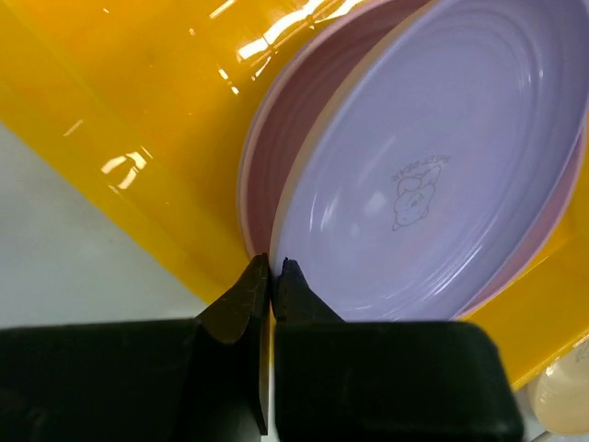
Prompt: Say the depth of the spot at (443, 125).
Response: 16.1 cm.

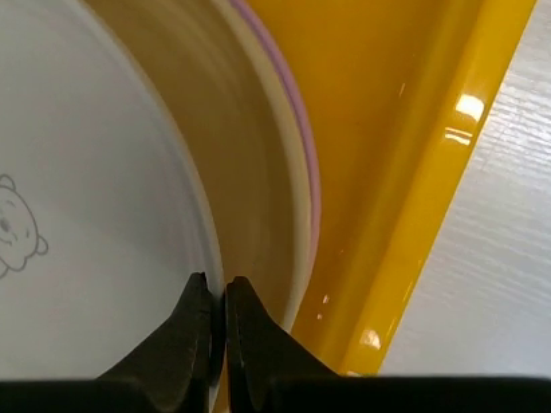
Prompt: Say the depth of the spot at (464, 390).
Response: 3.5 cm.

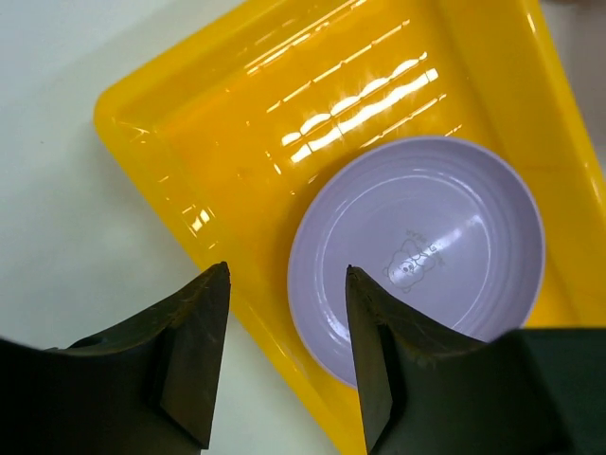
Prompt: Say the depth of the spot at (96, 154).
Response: 24.2 cm.

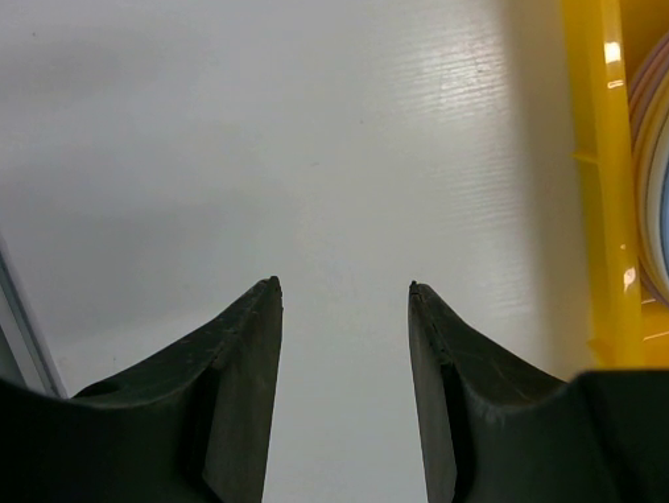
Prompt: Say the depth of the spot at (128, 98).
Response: 27.5 cm.

